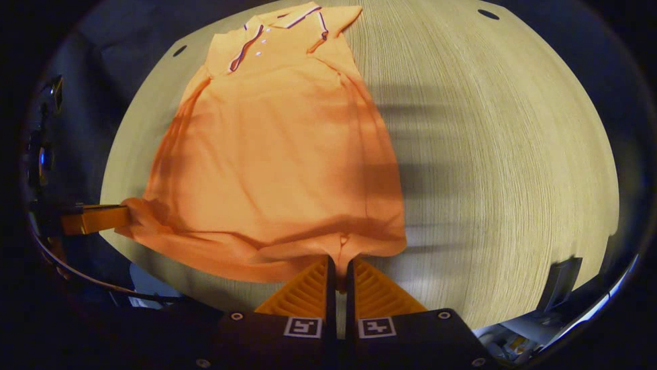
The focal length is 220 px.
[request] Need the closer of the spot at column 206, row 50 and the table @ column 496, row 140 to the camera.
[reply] the table @ column 496, row 140
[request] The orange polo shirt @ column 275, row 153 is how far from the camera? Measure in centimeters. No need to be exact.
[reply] 21 centimeters
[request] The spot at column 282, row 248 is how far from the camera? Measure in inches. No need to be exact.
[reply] 7 inches
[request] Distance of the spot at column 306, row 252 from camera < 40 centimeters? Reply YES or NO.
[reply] YES
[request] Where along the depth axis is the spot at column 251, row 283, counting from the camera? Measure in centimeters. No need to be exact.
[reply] 19 centimeters
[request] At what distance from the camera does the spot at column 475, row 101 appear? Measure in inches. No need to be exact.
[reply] 7 inches
